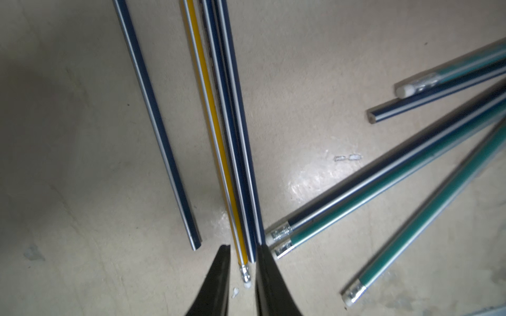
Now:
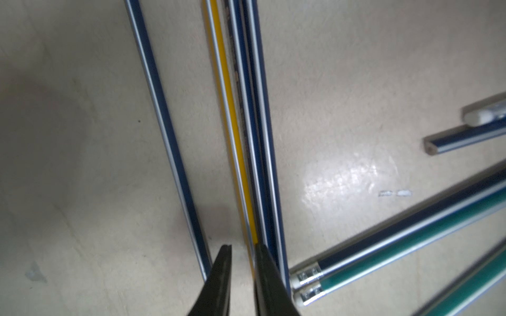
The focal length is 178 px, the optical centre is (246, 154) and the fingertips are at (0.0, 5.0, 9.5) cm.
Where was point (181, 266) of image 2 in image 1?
[170, 234]
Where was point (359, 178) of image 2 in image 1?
[317, 147]
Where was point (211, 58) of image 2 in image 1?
[189, 47]
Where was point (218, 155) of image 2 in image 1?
[199, 132]
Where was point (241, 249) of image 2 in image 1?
[222, 213]
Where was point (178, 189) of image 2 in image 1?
[165, 164]
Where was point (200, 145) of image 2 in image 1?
[183, 124]
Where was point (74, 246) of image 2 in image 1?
[70, 223]
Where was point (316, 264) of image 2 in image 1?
[286, 223]
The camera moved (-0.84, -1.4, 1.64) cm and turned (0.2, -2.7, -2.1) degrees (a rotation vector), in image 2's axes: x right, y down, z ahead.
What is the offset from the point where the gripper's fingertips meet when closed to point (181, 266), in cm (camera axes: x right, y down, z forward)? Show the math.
Match in image 1: (170, 234)
Lens distortion: small
Corrected for the turn = (170, 234) rotated by (-0.2, 2.7, 2.1) degrees = (177, 231)
Disparity in y = 231 - 266 = -35 px
Pixels from centre = 231 - 154 = 77 px
Depth = (focal length * move down - pixels from centre * move ahead) / disparity = (178 * (-1.4) - 77 * 1.64) / (-35) = (-249.2 - 126.28) / (-35) = -375.48 / (-35) = 10.7 cm
Right of the camera: about -3.9 cm
Down from the camera: about 6.4 cm
Offset = (right, down, depth) - fingertips = (-3.9, 6.4, 10.7) - (0.0, 5.0, 9.5) = (-3.9, 1.4, 1.2) cm
Between the fingers? maybe
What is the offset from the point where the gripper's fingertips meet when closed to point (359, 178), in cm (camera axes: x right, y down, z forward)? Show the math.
Match in image 1: (317, 147)
Lens distortion: small
Corrected for the turn = (317, 147) rotated by (-0.2, 2.7, 2.1) degrees = (327, 150)
Disparity in x = 327 - 359 = -32 px
Pixels from centre = 327 - 246 = 81 px
Depth = (focal length * move right - pixels from centre * move ahead) / disparity = (178 * (-0.84) - 81 * 1.64) / (-32) = (-149.52 - 132.84) / (-32) = -282.36 / (-32) = 8.8 cm
Right of the camera = (x - centre x) * depth / focal length = (359 - 246) * 8.8 / 178 = 5.6 cm
Down from the camera = (y - centre y) * depth / focal length = (178 - 154) * 8.8 / 178 = 1.2 cm
Offset = (right, down, depth) - fingertips = (5.6, 1.2, 8.8) - (0.0, 5.0, 9.5) = (5.6, -3.8, -0.7) cm
Between the fingers? no
